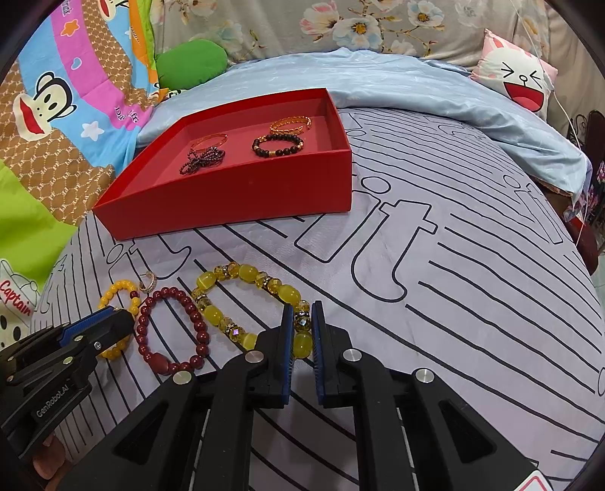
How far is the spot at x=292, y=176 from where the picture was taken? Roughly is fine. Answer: 144 millimetres
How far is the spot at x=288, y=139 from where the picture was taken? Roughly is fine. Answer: 266 millimetres
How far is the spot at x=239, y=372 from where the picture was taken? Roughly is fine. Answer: 66 millimetres
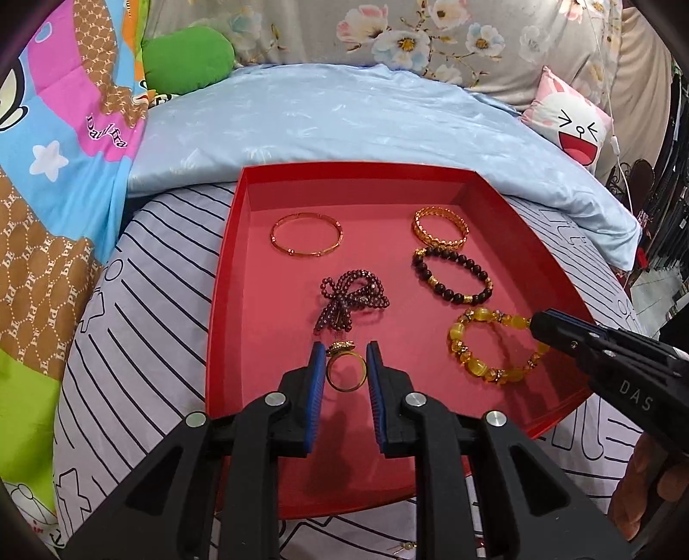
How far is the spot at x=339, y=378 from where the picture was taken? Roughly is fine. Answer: 148 millimetres
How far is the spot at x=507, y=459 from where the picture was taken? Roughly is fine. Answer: 47 millimetres
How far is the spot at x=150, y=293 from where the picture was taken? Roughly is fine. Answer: 170 millimetres
